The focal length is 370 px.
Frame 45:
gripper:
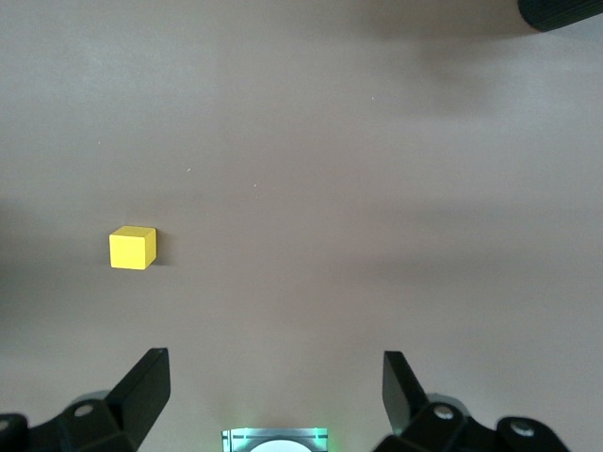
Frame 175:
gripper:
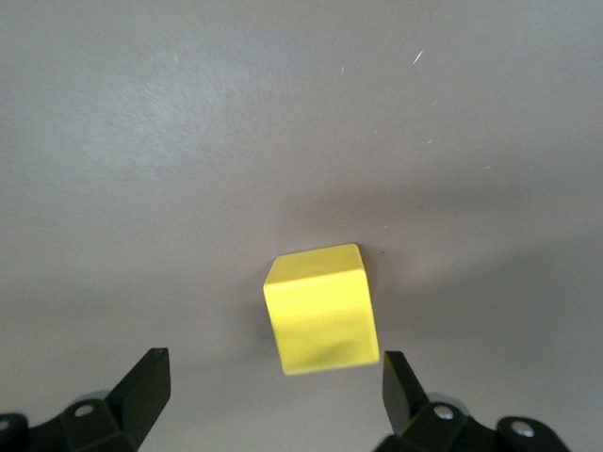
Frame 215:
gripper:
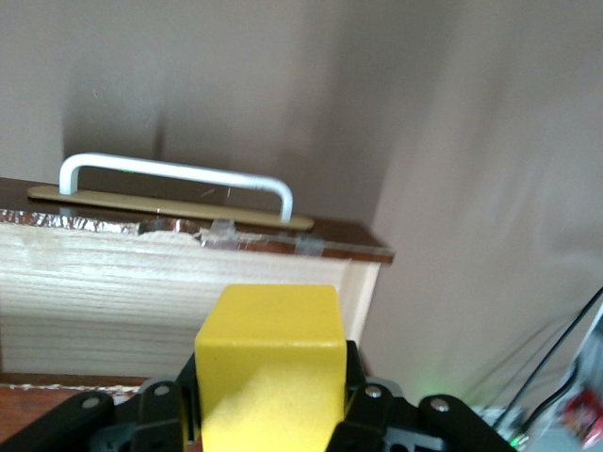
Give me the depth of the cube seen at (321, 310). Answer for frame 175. around 173 millimetres
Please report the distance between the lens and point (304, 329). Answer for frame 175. around 175 millimetres
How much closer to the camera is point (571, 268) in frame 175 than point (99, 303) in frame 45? 379 millimetres
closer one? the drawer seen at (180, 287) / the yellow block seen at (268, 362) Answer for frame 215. the yellow block
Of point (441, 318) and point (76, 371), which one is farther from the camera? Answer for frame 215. point (441, 318)
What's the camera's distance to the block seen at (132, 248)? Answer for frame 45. around 511 millimetres
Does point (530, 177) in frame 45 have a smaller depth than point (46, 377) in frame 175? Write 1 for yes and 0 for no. 0
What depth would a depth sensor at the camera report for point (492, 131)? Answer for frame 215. around 452 millimetres
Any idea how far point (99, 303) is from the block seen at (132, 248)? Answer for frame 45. around 152 millimetres
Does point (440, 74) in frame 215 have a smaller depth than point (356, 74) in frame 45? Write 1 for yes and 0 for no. 1
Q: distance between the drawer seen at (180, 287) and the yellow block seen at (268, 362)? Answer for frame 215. around 244 millimetres
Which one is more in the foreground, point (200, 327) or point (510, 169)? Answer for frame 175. point (510, 169)
